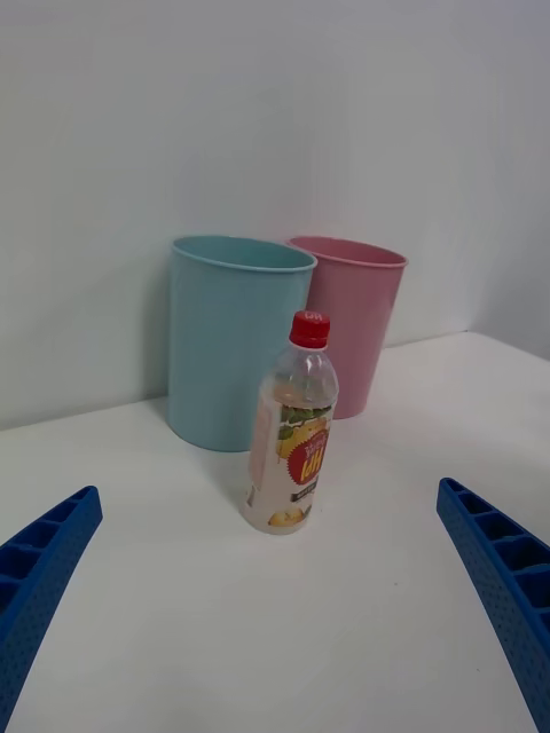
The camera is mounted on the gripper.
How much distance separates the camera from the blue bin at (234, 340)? Roughly 0.47 meters from the viewpoint.
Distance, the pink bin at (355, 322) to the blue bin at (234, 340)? 0.18 meters
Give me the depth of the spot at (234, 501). The depth is 0.46 meters.
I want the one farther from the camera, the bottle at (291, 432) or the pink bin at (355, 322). The pink bin is farther.
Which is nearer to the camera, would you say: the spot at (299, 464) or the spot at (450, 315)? Looks like the spot at (299, 464).
